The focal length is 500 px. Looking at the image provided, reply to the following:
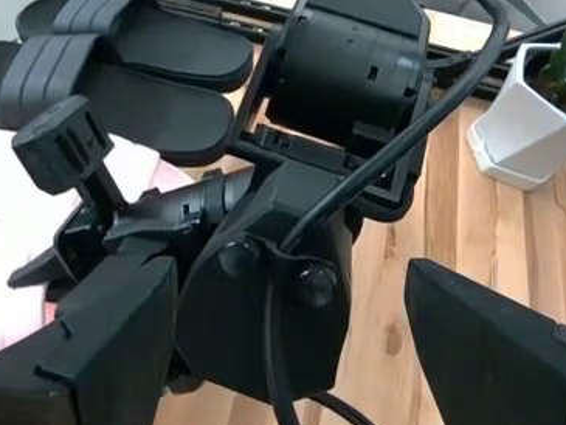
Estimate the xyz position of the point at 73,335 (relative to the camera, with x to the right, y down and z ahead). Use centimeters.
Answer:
(-2.9, 1.7, 6.9)

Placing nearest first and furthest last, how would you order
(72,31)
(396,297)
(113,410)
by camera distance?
(113,410) → (72,31) → (396,297)

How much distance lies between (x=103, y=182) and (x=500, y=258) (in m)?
0.533

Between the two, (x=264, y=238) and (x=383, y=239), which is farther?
(x=383, y=239)

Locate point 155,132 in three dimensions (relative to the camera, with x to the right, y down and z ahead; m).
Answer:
(-0.113, -0.071, 0.438)

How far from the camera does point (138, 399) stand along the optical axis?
0.259 feet

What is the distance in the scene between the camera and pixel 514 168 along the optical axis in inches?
26.88

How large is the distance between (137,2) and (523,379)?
1.741 feet

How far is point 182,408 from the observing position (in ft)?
1.627

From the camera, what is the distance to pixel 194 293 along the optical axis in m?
0.187

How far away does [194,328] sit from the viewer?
0.632ft

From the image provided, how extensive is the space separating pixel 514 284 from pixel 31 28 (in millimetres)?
616

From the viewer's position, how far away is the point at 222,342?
19.3 cm

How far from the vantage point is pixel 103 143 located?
260 mm

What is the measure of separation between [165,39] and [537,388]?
1.646ft

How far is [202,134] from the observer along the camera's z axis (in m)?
0.445

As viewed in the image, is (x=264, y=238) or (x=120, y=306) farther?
(x=264, y=238)

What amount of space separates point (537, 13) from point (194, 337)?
2.662m

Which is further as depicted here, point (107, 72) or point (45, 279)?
point (107, 72)

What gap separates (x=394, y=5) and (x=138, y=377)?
0.214 meters

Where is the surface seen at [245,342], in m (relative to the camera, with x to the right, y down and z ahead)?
(-0.014, 0.049, 0.191)

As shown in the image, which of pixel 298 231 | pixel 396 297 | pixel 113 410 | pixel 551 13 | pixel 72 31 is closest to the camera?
pixel 113 410

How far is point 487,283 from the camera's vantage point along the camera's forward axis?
2.043 ft
